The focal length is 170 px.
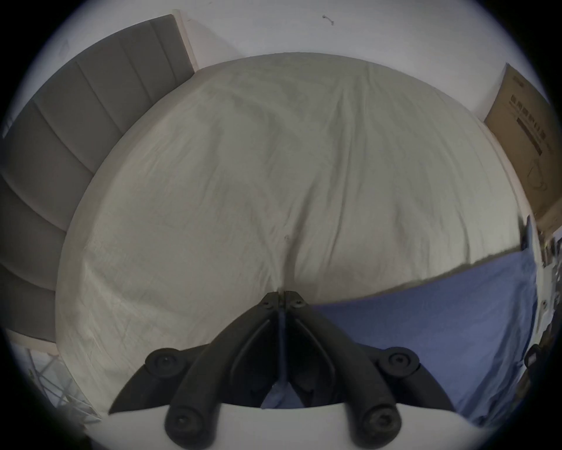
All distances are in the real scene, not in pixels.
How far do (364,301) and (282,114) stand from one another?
0.785ft

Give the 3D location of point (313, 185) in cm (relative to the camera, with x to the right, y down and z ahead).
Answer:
(2.9, -3.6, 14.6)

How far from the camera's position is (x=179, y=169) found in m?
0.176

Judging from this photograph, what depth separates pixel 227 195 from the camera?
150 mm

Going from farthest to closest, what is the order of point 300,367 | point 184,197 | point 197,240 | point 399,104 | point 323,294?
point 399,104 > point 184,197 > point 197,240 > point 323,294 > point 300,367

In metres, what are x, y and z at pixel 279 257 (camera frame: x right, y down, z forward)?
(-0.001, 0.024, 0.123)

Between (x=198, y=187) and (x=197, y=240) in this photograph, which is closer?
(x=197, y=240)

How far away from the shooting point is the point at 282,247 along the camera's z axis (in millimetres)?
126

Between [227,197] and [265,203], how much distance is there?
0.122ft

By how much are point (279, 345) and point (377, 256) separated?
9.7 centimetres

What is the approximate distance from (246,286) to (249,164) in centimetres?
11.8

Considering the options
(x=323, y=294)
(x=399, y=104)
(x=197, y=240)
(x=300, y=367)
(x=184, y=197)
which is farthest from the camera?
(x=399, y=104)

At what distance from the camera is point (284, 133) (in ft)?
0.591

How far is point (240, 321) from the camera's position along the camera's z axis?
0.074 meters

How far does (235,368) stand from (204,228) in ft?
0.388

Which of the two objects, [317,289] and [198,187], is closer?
[317,289]

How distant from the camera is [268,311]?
8.5 cm

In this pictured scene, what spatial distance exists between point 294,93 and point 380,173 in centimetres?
21.2

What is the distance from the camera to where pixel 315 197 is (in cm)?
14.1

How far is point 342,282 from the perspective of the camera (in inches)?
4.41

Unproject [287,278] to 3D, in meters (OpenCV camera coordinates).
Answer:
(0.005, 0.038, 0.117)

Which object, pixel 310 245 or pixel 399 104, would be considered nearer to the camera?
pixel 310 245

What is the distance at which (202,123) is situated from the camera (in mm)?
216
